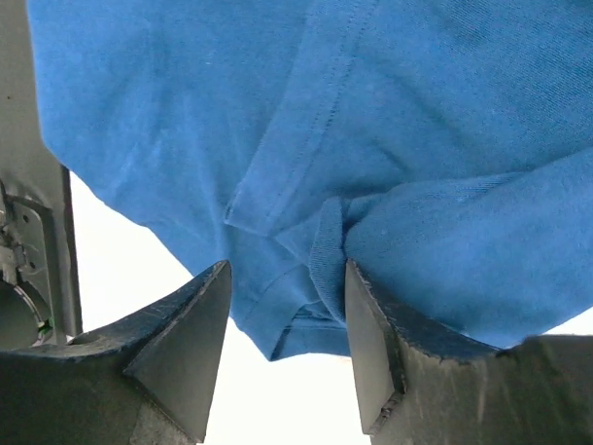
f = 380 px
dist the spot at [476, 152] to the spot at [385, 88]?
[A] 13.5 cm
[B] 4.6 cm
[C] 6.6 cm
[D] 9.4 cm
[B]
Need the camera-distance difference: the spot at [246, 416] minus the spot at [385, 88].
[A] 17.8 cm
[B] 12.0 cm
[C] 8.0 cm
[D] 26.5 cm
[B]
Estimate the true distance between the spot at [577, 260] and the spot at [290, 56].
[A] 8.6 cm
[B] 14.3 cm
[B]
